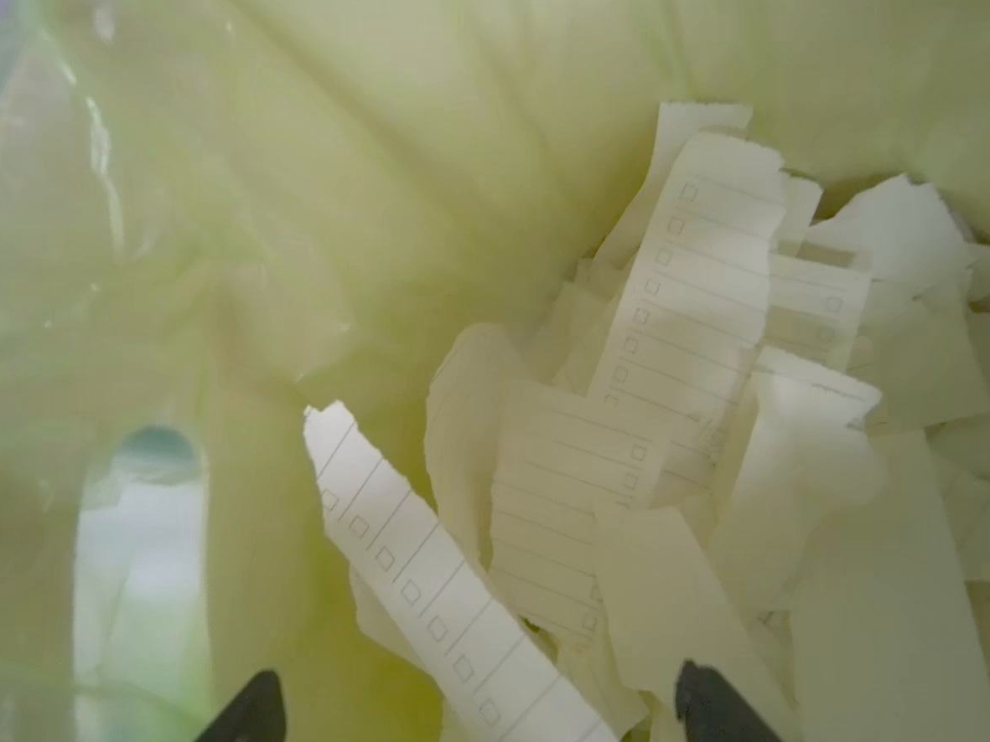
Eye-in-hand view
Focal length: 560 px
how far do I still have to push forward to be even with the receipt near 578,450
Measure in mm.
103 mm
In order to align with the receipt near 578,450, should the arm translate left or right?
Right
